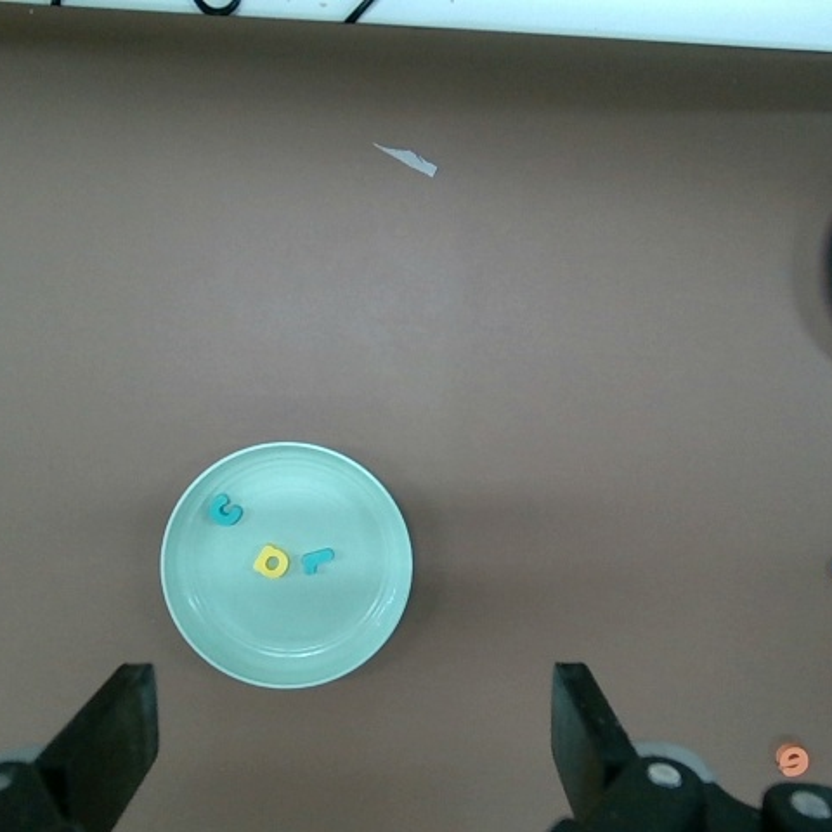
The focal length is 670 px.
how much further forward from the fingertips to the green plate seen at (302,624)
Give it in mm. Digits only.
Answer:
379
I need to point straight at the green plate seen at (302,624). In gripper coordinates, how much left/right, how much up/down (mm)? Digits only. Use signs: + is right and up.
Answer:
[-70, -138]
